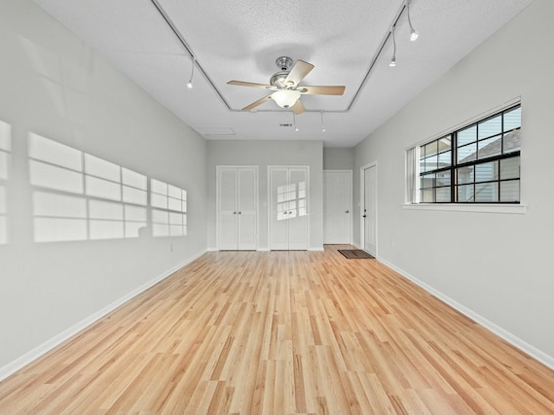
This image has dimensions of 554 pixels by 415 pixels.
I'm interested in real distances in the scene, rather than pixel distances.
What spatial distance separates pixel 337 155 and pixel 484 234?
16.4 feet

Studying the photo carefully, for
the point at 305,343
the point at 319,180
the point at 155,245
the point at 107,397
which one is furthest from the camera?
the point at 319,180

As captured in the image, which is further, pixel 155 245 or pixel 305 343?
pixel 155 245

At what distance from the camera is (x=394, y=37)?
2.31m

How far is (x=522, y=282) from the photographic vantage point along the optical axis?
6.51 ft

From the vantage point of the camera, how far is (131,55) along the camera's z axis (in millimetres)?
2755

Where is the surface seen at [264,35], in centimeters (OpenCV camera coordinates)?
(-11, -157, 235)

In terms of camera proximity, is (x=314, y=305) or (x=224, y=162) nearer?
(x=314, y=305)

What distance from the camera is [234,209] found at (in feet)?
21.0

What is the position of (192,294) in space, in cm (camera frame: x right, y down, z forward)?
(-107, 111, 333)

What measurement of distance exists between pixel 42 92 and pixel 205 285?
2.70 m

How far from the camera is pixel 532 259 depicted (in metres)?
1.90

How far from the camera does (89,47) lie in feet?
8.53

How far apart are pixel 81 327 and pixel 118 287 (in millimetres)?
592

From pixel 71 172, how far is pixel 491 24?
12.7ft

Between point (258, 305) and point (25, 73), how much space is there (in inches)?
112

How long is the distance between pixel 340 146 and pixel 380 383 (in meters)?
6.00

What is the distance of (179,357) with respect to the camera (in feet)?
6.52

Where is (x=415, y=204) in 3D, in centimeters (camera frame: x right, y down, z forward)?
(203, -4, 368)

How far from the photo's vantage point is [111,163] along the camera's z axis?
114 inches

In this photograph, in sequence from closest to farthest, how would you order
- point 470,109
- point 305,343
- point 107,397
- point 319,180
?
point 107,397 → point 305,343 → point 470,109 → point 319,180

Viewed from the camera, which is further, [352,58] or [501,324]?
[352,58]

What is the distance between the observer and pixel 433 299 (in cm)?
299
